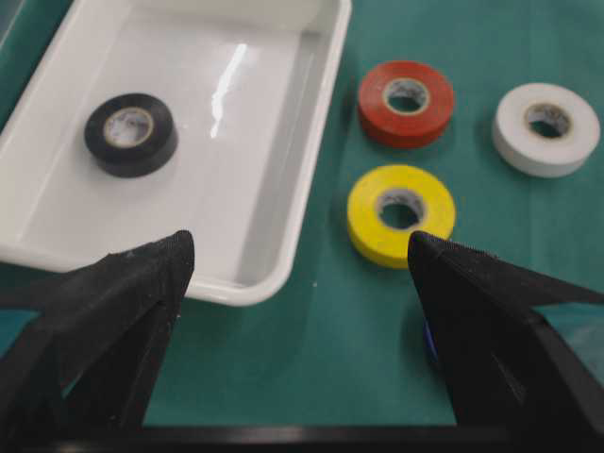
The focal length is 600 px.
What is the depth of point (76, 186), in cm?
45.0
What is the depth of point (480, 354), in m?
0.129
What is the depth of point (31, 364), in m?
0.090
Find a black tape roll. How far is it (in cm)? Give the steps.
Location: (130, 137)
Endpoints: (88, 147), (172, 124)
Span in pixels = √((172 − 88)² + (147 − 124)²) = 87 px
True span ≈ 6.4 cm
Distance = focal length × true span / span in pixels = 600 × 6.4 / 87 = 44.1 cm
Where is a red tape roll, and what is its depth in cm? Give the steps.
Location: (394, 127)
Endpoints: (359, 105), (454, 105)
Span in pixels = 454 − 359 = 95 px
True span ≈ 7.3 cm
Distance = focal length × true span / span in pixels = 600 × 7.3 / 95 = 46.1 cm
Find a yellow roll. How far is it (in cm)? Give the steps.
Location: (397, 184)
Endpoints: (354, 245), (440, 182)
Span in pixels = √((440 − 354)² + (245 − 182)²) = 107 px
True span ≈ 7.8 cm
Distance = focal length × true span / span in pixels = 600 × 7.8 / 107 = 43.7 cm
